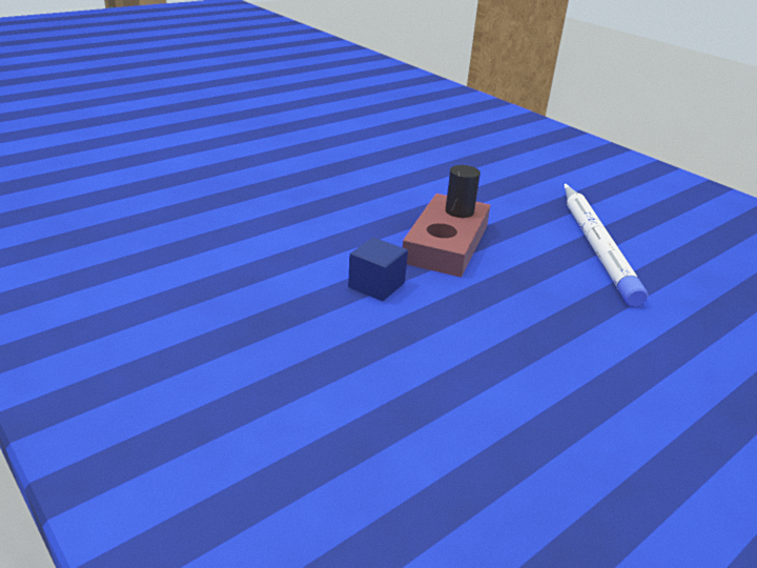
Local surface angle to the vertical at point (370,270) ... 0°
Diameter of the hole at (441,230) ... 18 mm
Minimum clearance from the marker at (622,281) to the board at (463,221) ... 60 mm
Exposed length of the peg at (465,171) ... 27 mm
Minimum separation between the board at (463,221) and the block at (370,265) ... 18 mm
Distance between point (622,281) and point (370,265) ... 142 mm
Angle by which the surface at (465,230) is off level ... 0°
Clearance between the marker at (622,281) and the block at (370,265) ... 120 mm
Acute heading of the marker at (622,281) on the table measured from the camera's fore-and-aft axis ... 5°
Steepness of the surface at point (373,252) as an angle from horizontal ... 0°
